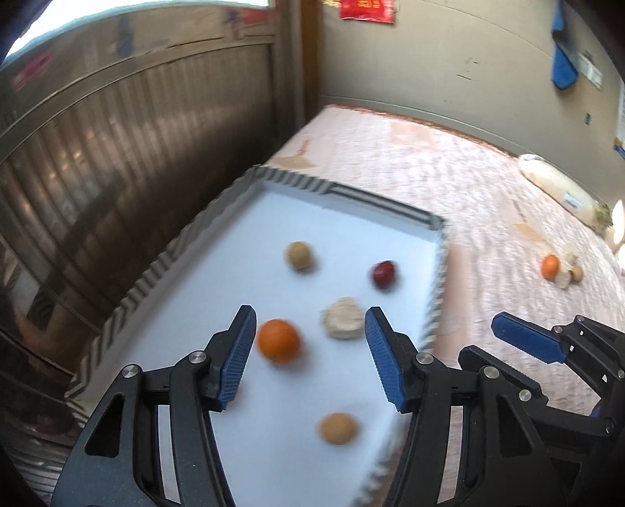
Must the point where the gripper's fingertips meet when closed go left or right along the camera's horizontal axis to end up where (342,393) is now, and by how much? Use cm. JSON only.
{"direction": "right", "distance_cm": 2.4}

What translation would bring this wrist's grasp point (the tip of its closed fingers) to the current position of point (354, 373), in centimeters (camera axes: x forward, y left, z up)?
(2.9, -3.3, -5.2)

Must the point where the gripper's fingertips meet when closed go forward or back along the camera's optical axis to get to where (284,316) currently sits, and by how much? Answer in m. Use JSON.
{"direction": "forward", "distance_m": 0.060}

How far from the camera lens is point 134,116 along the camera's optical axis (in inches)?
7.98

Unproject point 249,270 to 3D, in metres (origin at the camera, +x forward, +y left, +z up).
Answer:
(0.219, 0.056, -0.014)

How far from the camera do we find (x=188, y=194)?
0.357 meters

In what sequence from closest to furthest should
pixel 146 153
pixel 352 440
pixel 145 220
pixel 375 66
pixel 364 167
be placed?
pixel 352 440
pixel 146 153
pixel 145 220
pixel 364 167
pixel 375 66

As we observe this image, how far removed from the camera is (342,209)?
0.866ft

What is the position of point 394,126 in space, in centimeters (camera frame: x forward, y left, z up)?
(46.4, -19.3, 29.1)

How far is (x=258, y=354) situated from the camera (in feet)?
0.558

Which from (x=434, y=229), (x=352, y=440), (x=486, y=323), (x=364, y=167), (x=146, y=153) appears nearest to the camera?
(x=352, y=440)

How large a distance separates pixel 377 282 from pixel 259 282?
10.3cm

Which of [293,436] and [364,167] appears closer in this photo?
[293,436]

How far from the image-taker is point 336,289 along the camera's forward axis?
20.5 cm

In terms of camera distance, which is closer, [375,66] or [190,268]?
[190,268]

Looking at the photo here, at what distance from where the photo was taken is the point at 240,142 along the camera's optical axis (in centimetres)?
46.2

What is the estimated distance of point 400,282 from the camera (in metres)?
0.209

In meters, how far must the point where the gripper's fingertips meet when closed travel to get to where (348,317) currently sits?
0.052

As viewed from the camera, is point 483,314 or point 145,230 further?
point 145,230

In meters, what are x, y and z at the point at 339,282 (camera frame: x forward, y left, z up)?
(0.211, -0.026, -0.024)

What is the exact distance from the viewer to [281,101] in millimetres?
555

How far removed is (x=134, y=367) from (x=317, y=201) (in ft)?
0.802

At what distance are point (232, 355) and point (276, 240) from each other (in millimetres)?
171

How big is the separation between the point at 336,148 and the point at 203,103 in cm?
24.2

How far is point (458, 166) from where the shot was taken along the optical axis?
14.20 inches

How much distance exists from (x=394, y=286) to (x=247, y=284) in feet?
0.434

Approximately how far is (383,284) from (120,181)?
0.319m
